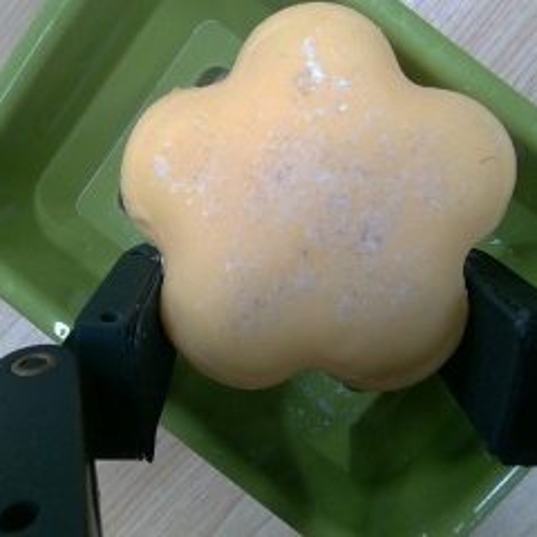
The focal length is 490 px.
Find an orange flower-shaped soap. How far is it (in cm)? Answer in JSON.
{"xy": [316, 173], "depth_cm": 6.8}
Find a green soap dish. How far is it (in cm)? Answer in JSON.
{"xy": [363, 464], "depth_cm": 11.3}
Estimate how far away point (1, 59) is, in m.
0.132
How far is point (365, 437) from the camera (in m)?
0.115
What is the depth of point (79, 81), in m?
0.105
